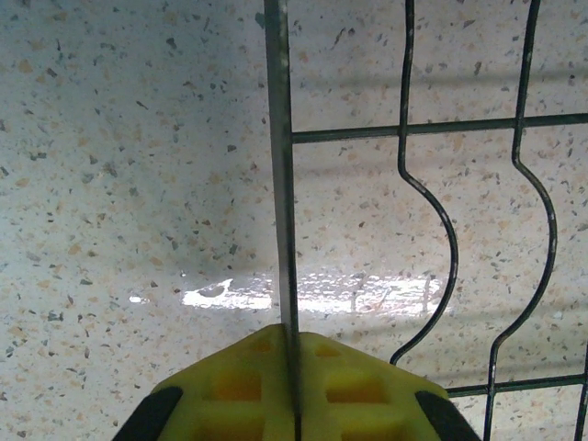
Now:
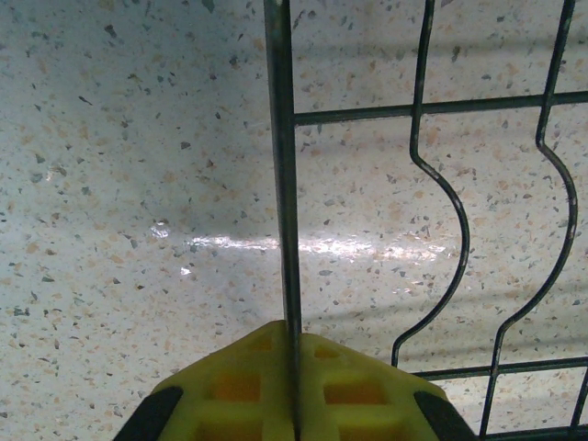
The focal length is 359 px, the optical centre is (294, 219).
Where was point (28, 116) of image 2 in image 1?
[87, 119]
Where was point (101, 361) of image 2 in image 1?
[130, 372]
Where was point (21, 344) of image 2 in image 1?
[51, 353]
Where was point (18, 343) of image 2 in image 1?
[48, 351]
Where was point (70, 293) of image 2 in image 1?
[106, 297]
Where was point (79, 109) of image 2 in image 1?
[135, 113]
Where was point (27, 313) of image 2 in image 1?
[60, 319]
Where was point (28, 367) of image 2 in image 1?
[54, 379]
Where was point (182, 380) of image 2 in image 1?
on the gripper
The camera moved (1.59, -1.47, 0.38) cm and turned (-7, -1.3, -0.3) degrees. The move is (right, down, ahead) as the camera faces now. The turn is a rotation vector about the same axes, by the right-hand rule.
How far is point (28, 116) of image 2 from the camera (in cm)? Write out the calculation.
Match in image 1: (87, 119)
Lens distortion: small
Corrected for the turn = (87, 119) rotated by (7, 1.3, 0.3) degrees = (90, 70)
Shift in x = 90 - 28 = 62 px
Pixels from centre = 90 - 294 = -204 px
Depth = (focal length * move right - pixels from centre * move ahead) / shift = (359 * 1.59 - (-204) * 0.38) / 62 = (570.81 - (-77.52)) / 62 = 648.33 / 62 = 10.5 cm
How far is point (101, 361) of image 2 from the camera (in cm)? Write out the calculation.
Match in image 1: (130, 372)
Lens distortion: small
Corrected for the turn = (130, 372) rotated by (7, 1.3, 0.3) degrees = (146, 321)
Shift in x = 146 - 101 = 45 px
Pixels from centre = 146 - 294 = -148 px
Depth = (focal length * move right - pixels from centre * move ahead) / shift = (359 * 1.59 - (-148) * 0.38) / 45 = (570.81 - (-56.24)) / 45 = 627.05 / 45 = 13.9 cm
